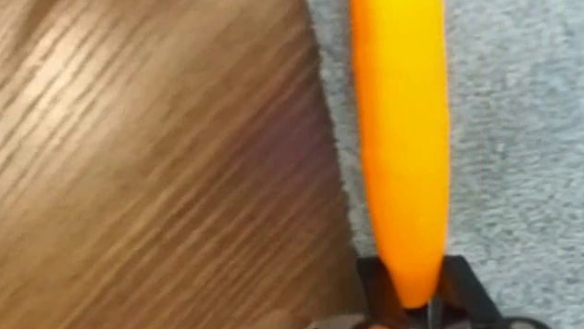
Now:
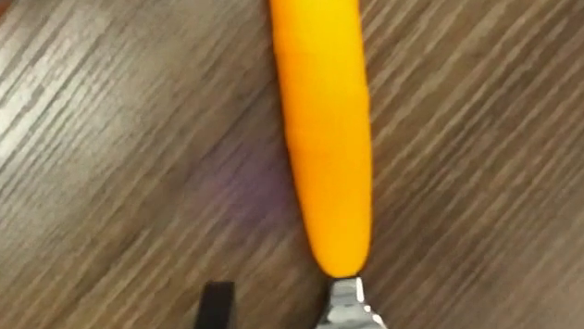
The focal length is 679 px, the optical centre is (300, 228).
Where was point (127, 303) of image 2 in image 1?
out of view
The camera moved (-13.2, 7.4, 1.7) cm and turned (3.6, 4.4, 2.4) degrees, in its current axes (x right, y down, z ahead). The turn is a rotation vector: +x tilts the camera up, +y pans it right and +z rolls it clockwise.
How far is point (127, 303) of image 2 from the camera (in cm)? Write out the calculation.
In image 1: out of view, so can't triangulate
Depth ≈ 17.7 cm
